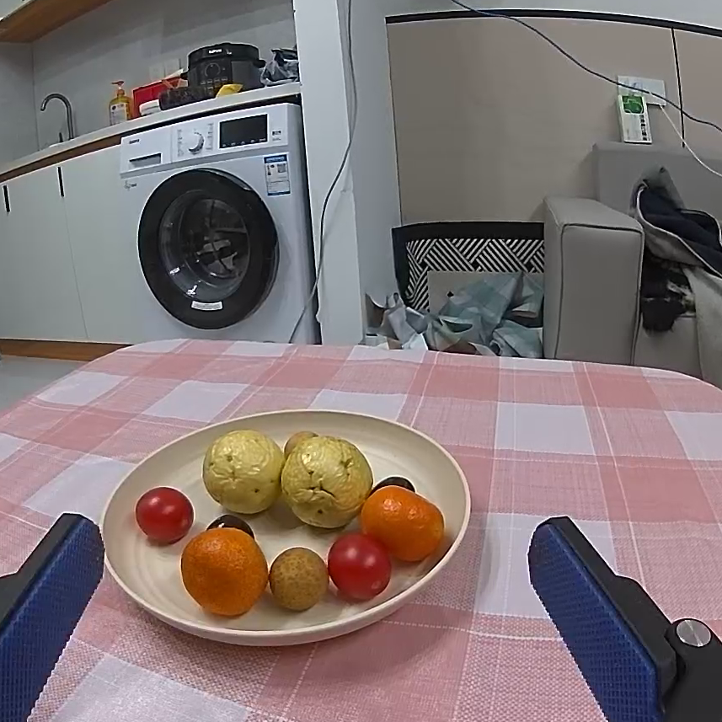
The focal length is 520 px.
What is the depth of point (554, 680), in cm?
16.5
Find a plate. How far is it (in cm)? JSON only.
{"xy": [145, 567], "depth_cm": 24.6}
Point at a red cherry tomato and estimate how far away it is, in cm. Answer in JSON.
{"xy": [360, 563], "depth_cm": 21.2}
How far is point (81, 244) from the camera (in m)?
1.727
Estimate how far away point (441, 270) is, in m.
1.758
